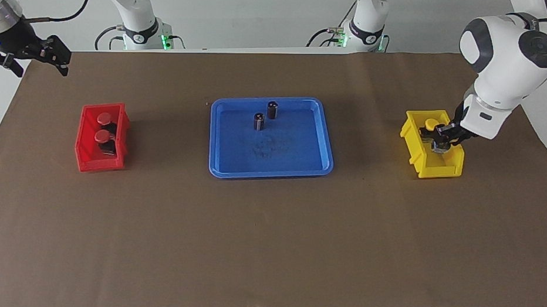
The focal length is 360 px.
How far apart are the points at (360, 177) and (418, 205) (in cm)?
15.7
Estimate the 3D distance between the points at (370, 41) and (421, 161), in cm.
54.6
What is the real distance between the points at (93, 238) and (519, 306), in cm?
98.3
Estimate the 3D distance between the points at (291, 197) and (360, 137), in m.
0.281
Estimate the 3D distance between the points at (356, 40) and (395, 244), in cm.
76.8
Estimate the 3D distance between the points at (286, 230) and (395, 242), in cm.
26.4
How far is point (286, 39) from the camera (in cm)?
203.2
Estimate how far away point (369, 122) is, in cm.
107.7
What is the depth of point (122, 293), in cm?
79.4
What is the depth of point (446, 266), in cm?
84.0
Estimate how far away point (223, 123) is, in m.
1.059
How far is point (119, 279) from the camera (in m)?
0.810
